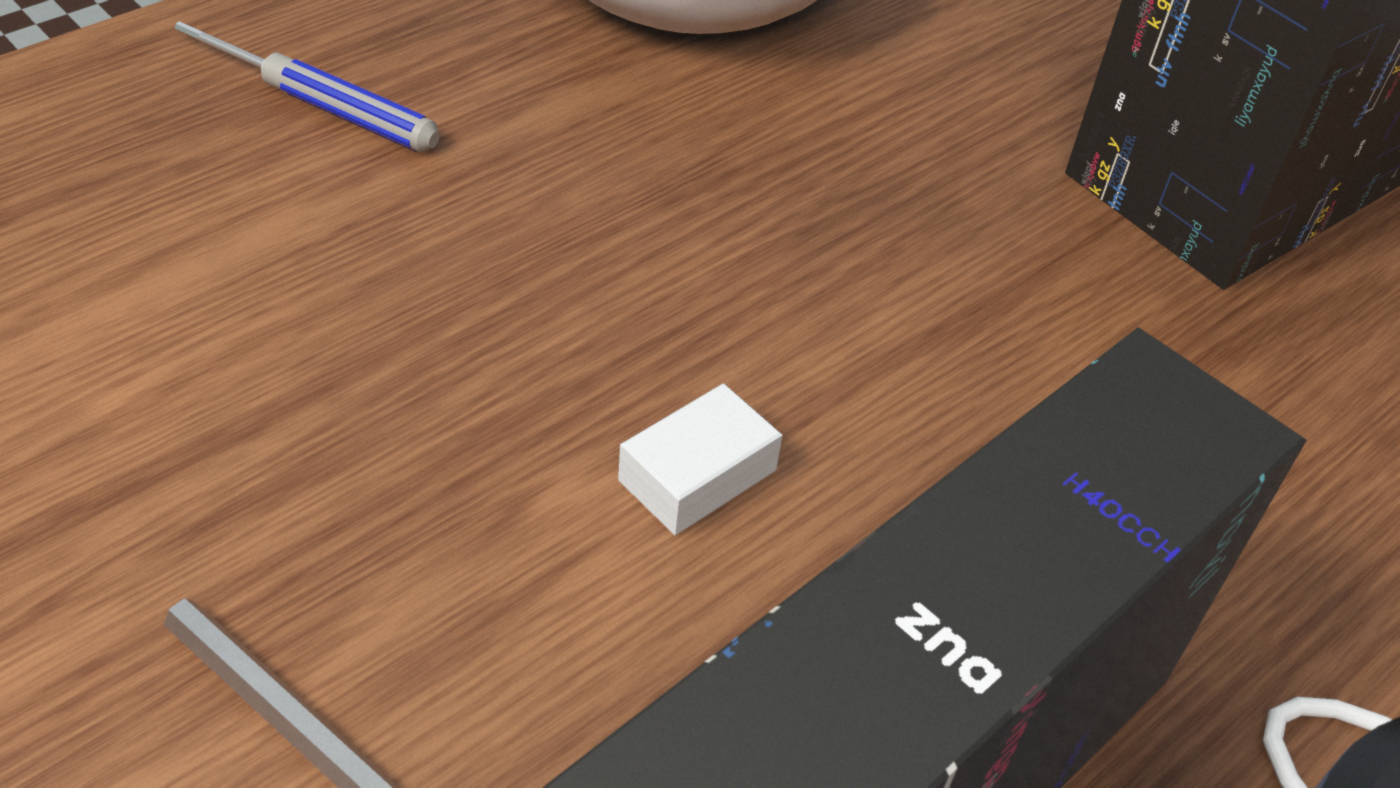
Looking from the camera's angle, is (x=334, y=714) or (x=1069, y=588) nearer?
(x=1069, y=588)

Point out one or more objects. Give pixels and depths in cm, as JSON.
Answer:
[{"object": "block", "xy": [699, 458], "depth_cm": 34.5}]

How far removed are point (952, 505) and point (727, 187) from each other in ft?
0.678

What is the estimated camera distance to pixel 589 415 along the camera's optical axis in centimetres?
37.1

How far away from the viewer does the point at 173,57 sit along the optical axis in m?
0.459

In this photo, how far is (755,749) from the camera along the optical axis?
0.707 feet

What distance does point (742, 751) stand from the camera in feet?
0.705

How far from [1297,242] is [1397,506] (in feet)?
0.319

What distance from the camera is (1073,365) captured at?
0.397 metres

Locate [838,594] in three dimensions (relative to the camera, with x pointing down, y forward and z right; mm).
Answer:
(32, 235, 22)

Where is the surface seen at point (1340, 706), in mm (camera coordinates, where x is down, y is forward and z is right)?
(69, 324, 142)

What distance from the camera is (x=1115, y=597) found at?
0.239 meters

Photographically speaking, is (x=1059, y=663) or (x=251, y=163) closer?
(x=1059, y=663)

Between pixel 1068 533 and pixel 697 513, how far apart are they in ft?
0.387

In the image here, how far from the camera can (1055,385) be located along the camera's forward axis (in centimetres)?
39.1

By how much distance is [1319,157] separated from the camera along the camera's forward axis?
1.319ft

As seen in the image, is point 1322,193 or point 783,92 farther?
point 783,92
